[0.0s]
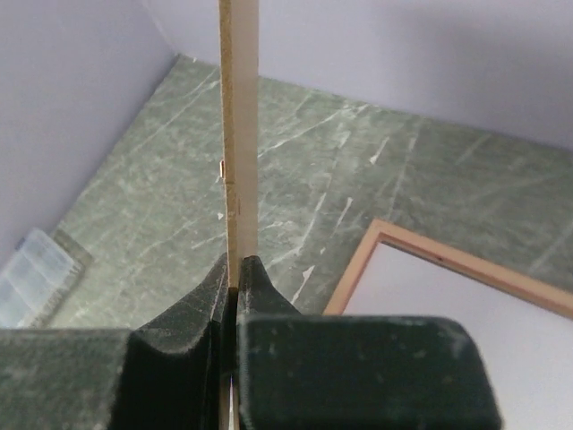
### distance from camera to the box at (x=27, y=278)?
~643 mm

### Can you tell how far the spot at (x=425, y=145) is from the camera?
~567 mm

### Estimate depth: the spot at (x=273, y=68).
~691 mm

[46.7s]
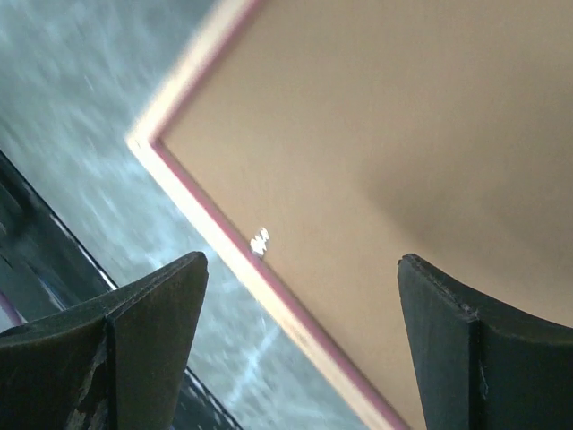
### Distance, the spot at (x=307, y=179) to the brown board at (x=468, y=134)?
~94 mm

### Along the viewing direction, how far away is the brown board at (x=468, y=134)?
~200 mm

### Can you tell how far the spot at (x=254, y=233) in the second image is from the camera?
~259 mm

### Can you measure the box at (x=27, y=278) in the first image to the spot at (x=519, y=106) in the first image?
~788 mm

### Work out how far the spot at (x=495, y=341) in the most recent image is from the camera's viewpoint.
~66 mm

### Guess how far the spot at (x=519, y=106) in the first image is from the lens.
~488 mm

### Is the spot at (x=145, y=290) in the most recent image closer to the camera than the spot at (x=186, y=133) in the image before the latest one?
yes

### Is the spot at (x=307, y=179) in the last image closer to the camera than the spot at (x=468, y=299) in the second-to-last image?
yes

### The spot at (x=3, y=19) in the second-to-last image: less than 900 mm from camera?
yes

